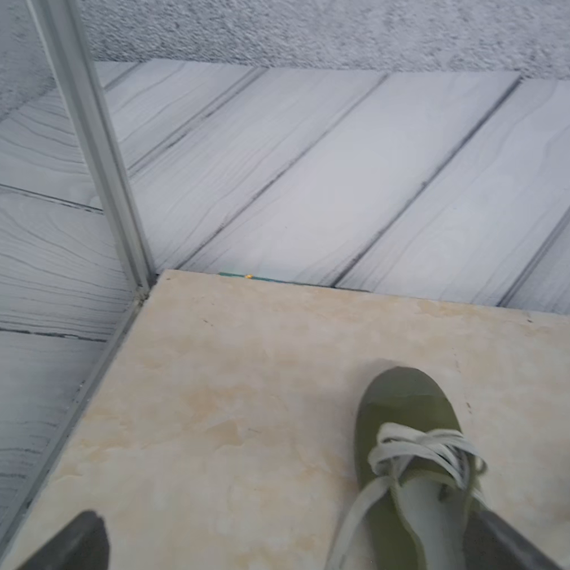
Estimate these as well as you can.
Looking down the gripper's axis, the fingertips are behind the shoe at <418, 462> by fourteen centimetres.
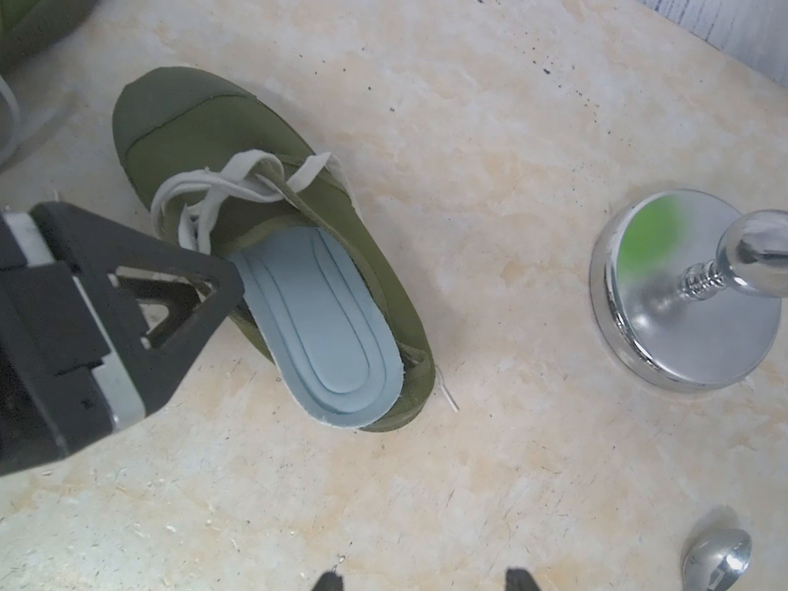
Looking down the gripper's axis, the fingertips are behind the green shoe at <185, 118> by twenty centimetres.
